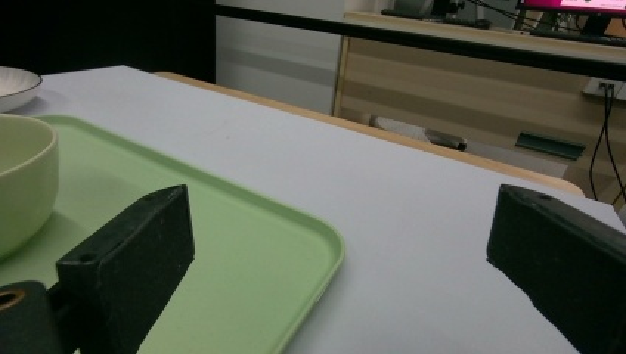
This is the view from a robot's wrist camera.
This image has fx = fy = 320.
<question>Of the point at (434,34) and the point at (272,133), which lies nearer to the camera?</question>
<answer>The point at (272,133)</answer>
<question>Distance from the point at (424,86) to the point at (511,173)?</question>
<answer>999 mm</answer>
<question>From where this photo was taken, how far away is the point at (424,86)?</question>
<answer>1318 mm</answer>
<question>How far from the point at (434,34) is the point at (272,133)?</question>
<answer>977 mm</answer>
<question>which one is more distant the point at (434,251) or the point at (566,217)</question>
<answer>The point at (434,251)</answer>
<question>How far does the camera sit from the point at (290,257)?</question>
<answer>218 mm</answer>
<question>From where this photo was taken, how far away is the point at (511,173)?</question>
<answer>413 mm</answer>
